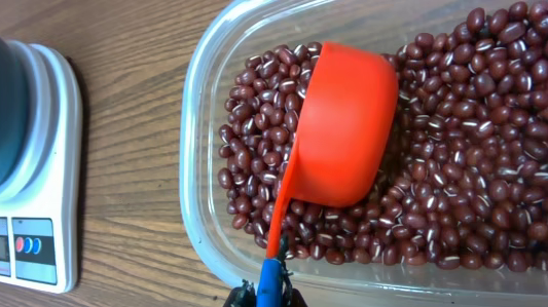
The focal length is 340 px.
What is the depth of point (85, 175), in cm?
28.8
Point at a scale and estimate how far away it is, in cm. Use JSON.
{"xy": [24, 214], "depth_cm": 28.8}
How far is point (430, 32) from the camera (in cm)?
16.4
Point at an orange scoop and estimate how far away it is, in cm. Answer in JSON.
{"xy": [348, 109], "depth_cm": 10.5}
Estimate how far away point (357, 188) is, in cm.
11.4
